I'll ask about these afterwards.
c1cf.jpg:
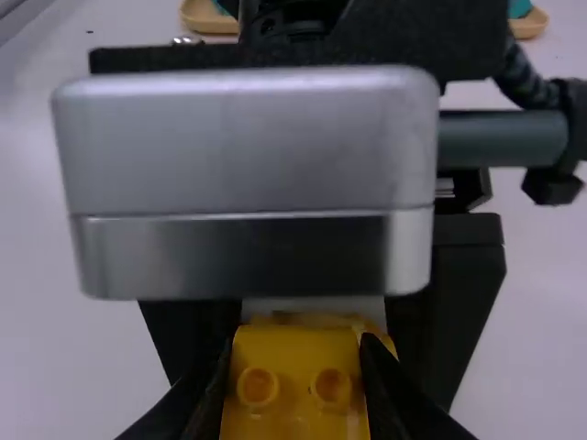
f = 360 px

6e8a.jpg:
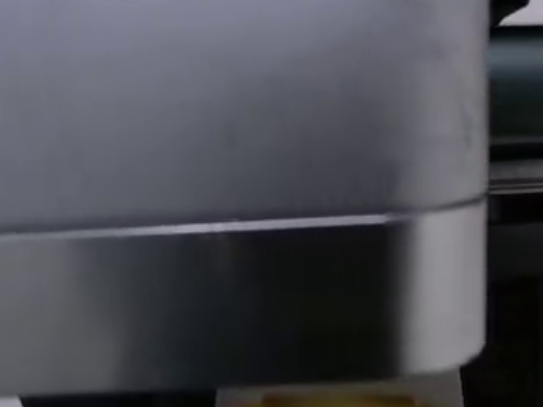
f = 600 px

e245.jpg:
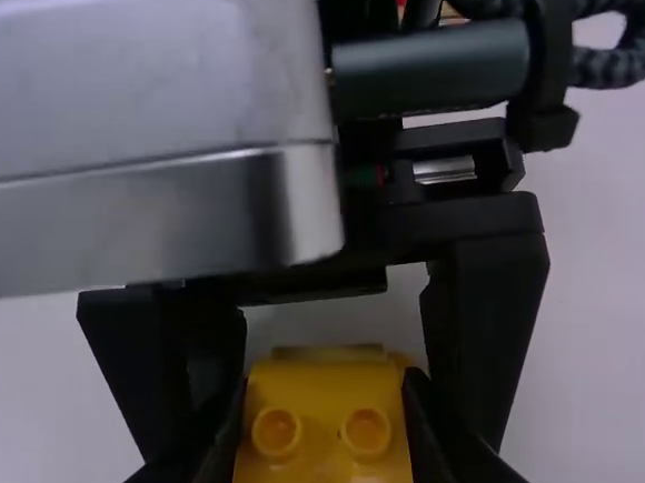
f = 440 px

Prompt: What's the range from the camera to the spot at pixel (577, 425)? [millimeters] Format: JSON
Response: {"estimate_mm": 128}

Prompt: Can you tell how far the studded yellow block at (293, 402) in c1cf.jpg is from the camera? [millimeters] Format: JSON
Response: {"estimate_mm": 86}

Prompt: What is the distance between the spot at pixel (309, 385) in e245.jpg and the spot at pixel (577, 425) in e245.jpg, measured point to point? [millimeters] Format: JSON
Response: {"estimate_mm": 90}

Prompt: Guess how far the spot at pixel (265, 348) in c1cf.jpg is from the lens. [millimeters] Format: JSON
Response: {"estimate_mm": 93}

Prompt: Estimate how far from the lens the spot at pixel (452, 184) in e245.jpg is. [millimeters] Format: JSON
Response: {"estimate_mm": 102}

